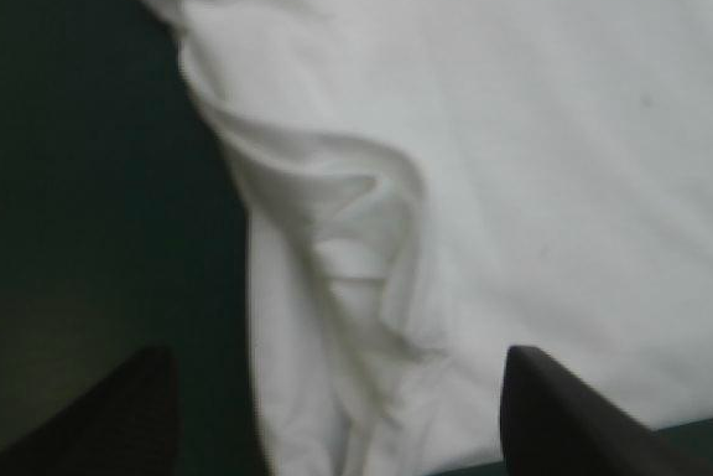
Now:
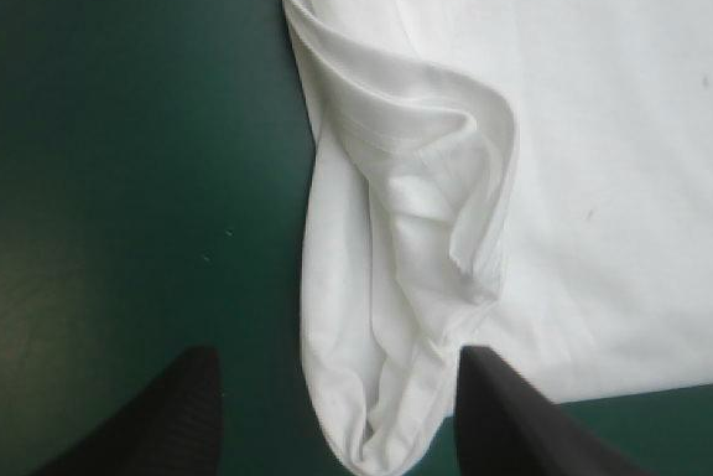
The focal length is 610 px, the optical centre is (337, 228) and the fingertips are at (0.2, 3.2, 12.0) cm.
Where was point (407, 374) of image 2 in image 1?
[368, 441]
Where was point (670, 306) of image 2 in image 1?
[646, 342]
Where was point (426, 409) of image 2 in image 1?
out of view
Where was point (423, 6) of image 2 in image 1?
[326, 71]
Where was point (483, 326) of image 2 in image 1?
[446, 380]
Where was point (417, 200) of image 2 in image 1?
[347, 262]
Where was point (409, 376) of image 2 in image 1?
[370, 442]
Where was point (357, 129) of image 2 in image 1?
[277, 199]
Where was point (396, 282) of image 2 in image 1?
[347, 343]
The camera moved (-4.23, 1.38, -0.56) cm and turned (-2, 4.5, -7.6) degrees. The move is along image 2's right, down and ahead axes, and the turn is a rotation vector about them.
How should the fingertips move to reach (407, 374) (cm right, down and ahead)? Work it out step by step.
In image 1: (368, 441)
Lens distortion: small
With the camera's turn undone = (368, 441) rotated by (2, -4.5, 7.6) degrees = (293, 417)
Disparity in x = 293 − 407 = -114 px
Pixels from centre = 293 − 337 = -44 px
Depth = (focal length × move right − pixels from centre × move ahead) / disparity = (610 × (-4.23) − (-44) × (-0.56)) / (-114) = (-2580.3 − 24.64) / (-114) = -2604.94 / (-114) = 22.9 cm
Right of the camera = (x − centre x) × depth / focal length = (407 − 337) × 22.9 / 610 = 2.6 cm
Down from the camera = (y − centre y) × depth / focal length = (374 − 228) × 22.9 / 610 = 5.5 cm
From the fingertips = (right, down, depth) − fingertips = (2.6, 5.5, 22.9) − (0.2, 3.2, 12.0) = (2.4, 2.3, 10.9) cm
Between the fingers? no
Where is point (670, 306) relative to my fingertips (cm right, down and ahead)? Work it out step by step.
In image 1: (646, 342)
Lens distortion: small
With the camera's turn undone = (646, 342) rotated by (2, -4.5, 7.6) degrees = (571, 352)
Disparity in x = 571 − 670 = -99 px
Pixels from centre = 571 − 337 = 234 px
Depth = (focal length × move right − pixels from centre × move ahead) / disparity = (610 × (-4.23) − 234 × (-0.56)) / (-99) = (-2580.3 − (-131.04)) / (-99) = -2449.26 / (-99) = 24.7 cm
Right of the camera ≈ 13.3 cm
Down from the camera ≈ 3.1 cm
From the fingertips = (right, down, depth) − fingertips = (13.3, 3.1, 24.7) − (0.2, 3.2, 12.0) = (13.1, -0.1, 12.7) cm
Between the fingers? no
